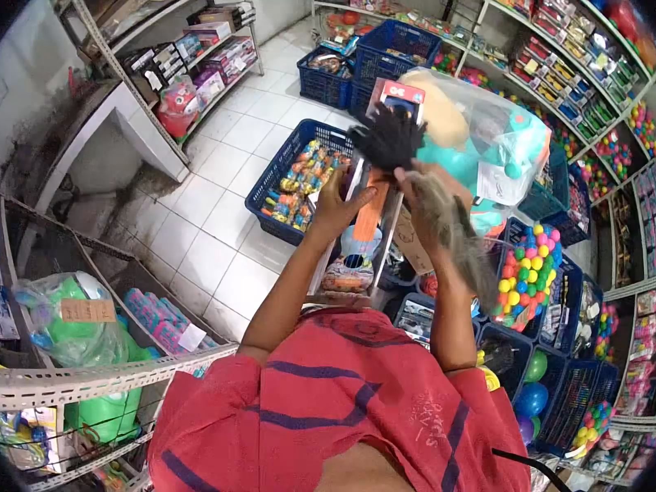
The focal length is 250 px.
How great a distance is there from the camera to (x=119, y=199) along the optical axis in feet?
4.80

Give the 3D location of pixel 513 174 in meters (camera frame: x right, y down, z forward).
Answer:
(0.338, -0.129, 0.354)

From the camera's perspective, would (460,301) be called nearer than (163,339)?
Yes

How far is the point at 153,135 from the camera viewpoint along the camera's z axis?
3.679ft

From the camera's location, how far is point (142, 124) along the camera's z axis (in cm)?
100.0

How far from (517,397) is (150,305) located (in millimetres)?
1864

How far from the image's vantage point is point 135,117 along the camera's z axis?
3.023 ft

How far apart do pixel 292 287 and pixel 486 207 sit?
533 millimetres

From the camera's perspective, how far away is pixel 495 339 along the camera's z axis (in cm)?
127.0

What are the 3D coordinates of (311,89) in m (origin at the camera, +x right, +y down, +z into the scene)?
(-0.126, -1.165, 1.616)

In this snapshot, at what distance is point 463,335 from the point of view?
289mm

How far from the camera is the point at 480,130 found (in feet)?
4.23

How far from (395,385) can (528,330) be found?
132.3cm

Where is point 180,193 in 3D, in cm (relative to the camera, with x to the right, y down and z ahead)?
(-105.0, -37.0, 154.0)

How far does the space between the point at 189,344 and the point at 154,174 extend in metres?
1.44

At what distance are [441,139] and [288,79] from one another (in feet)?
6.27

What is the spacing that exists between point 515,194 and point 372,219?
1.278ft

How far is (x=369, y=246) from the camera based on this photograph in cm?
41.9

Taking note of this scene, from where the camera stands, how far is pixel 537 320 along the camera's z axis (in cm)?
97.6
